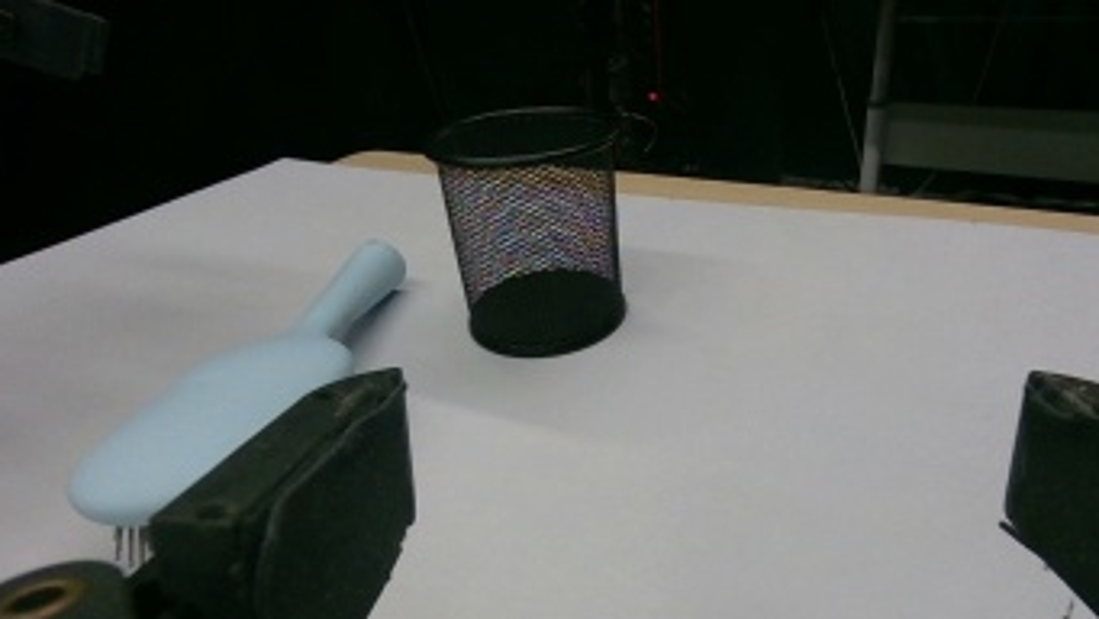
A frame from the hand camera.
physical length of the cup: 12.3 cm.
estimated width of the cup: 7.6 cm.
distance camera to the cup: 28.9 cm.
